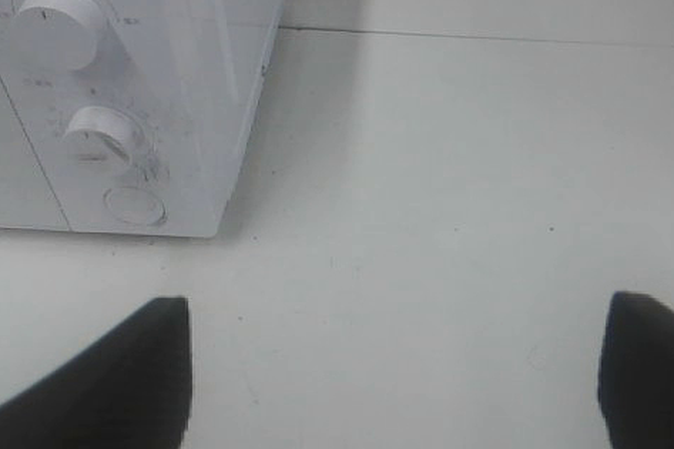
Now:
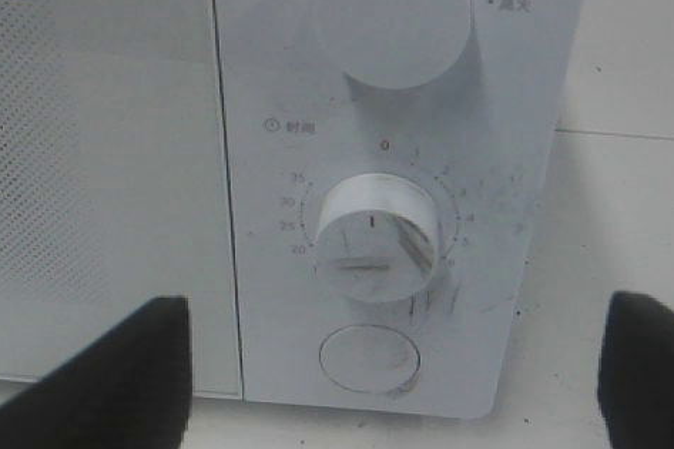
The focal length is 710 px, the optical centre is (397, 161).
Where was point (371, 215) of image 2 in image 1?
[85, 132]
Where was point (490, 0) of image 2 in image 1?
[118, 20]
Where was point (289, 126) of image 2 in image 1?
[37, 82]
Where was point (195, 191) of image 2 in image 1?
out of view
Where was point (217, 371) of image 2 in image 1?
[49, 214]
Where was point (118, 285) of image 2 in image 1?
out of view
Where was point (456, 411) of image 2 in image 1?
[197, 233]
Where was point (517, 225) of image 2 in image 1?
[185, 131]
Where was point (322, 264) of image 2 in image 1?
[70, 157]
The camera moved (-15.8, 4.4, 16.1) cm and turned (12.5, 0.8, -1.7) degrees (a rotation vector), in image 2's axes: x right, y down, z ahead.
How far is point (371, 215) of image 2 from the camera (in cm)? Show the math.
Same point in image 1: (85, 132)
Lens distortion: small
With the camera's turn undone = (85, 132) rotated by (-12.5, -0.8, 1.7) degrees = (67, 279)
Disparity in x = 67 - 371 = -304 px
Pixels from centre = 67 - 397 = -330 px
Depth = (focal length · move right - pixels from centre · move ahead) / disparity = (710 · (-15.8) - (-330) · 16.1) / (-304) = (-11218 - (-5313)) / (-304) = -5905 / (-304) = 19.4 cm
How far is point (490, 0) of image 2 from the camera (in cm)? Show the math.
Same point in image 1: (118, 20)
Lens distortion: small
With the camera's turn undone = (118, 20) rotated by (-12.5, -0.8, 1.7) degrees = (114, 168)
Disparity in x = 114 - 490 = -376 px
Pixels from centre = 114 - 397 = -283 px
Depth = (focal length · move right - pixels from centre · move ahead) / disparity = (710 · (-15.8) - (-283) · 16.1) / (-376) = (-11218 - (-4556.3)) / (-376) = -6661.7 / (-376) = 17.7 cm
